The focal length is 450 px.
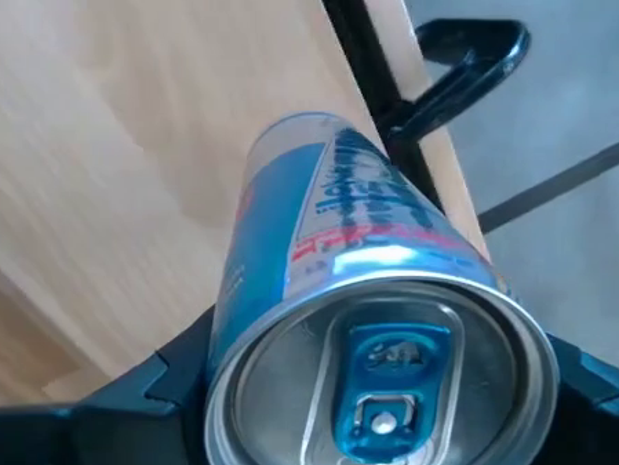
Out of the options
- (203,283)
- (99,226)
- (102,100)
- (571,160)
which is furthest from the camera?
(571,160)

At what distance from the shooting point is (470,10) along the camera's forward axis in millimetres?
1057

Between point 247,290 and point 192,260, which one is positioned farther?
point 192,260

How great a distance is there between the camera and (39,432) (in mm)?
34

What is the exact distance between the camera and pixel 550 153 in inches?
48.96

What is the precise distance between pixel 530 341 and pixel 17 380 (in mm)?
345

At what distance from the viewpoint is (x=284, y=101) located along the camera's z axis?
212 millimetres

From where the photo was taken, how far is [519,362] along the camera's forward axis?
0.07 meters

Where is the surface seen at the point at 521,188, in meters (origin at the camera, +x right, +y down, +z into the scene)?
(0.614, -0.127, 1.275)

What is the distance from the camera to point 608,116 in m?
1.22

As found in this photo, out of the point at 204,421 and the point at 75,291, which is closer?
the point at 204,421

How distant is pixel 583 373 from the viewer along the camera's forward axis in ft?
0.21

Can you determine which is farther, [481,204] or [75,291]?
[481,204]

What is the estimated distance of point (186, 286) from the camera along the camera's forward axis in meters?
0.24

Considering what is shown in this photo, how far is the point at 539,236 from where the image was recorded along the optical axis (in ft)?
4.42

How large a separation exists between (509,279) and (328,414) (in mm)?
1472

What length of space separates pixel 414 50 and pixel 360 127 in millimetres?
57

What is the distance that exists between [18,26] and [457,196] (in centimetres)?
24.1

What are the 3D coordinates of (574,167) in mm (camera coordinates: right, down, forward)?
(769, -188, 1274)

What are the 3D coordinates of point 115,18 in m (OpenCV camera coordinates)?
(-0.080, -0.088, 0.187)

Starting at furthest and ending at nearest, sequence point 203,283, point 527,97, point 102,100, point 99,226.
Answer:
point 527,97 → point 203,283 → point 99,226 → point 102,100

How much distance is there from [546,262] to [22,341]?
4.741 ft

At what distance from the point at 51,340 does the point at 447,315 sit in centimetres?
30.6
